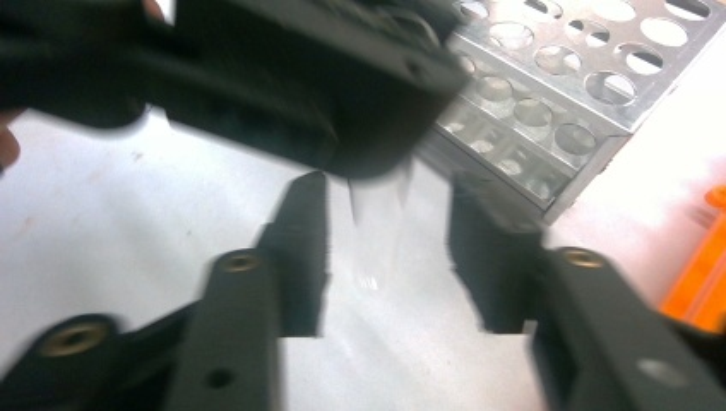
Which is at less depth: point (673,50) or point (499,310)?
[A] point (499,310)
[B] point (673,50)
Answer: [A] point (499,310)
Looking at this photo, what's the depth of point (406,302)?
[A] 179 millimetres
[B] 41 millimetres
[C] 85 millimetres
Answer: [A] 179 millimetres
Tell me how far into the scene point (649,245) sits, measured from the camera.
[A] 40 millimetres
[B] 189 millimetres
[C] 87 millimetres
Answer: [B] 189 millimetres
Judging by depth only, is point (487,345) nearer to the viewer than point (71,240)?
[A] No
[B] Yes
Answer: [B] Yes
